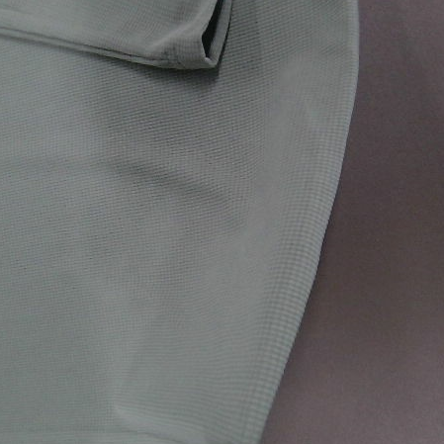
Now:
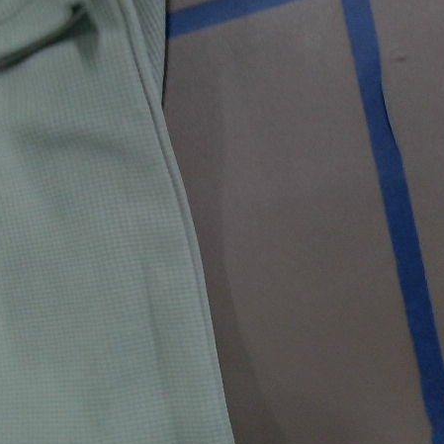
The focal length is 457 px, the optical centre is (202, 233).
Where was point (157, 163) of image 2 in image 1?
out of view
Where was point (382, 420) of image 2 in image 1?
[436, 54]
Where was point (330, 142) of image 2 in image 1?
out of view
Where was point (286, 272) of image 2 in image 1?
out of view
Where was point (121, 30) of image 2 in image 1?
out of view
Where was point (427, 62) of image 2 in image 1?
out of view
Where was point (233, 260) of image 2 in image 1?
out of view
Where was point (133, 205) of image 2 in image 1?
out of view
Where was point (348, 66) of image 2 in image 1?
out of view
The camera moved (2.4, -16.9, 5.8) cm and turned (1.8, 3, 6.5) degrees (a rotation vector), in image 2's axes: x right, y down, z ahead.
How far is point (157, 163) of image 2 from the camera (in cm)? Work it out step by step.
In image 1: out of view, so can't triangulate
Estimated depth ≈ 18.5 cm
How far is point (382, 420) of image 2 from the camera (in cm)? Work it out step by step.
In image 1: (436, 54)
Lens distortion: small
With the camera's turn undone = (436, 54) rotated by (-1.8, -3, -6.5) degrees = (384, 51)
Parallax in y = 51 − 420 = -369 px
Pixels from centre = 51 − 233 = -182 px
Depth = (focal length × move down − pixels from centre × move ahead) ÷ parallax = (457 × (-16.9) − (-182) × 5.8) ÷ (-369) = (-7723.3 − (-1055.6)) ÷ (-369) = -6667.7 ÷ (-369) = 18.1 cm
